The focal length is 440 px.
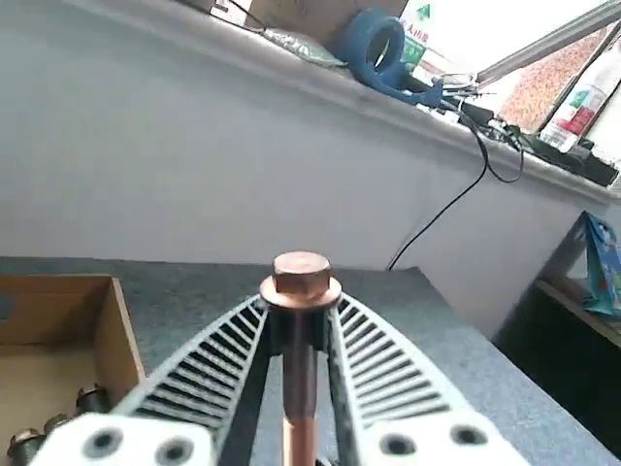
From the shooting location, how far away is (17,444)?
0.867 ft

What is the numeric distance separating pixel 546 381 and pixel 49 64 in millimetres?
1448

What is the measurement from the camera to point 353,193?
2.081 ft

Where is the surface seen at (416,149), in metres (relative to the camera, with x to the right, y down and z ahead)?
(0.167, -0.117, 0.654)

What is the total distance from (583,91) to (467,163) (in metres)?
0.369

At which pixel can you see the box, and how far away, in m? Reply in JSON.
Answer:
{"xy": [58, 285], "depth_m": 0.334}

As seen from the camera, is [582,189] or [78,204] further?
[582,189]

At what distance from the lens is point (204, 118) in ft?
1.497

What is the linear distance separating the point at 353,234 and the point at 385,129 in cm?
16.9

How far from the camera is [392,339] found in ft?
0.316

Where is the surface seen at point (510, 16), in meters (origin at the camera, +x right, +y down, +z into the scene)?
(0.433, -0.441, 0.924)

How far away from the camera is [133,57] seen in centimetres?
38.6

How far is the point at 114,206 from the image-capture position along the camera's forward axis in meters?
0.458

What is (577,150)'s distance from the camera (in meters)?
0.959

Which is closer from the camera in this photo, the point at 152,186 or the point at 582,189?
the point at 152,186

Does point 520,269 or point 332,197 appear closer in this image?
point 332,197

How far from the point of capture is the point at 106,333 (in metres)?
0.348

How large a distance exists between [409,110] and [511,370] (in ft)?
1.379
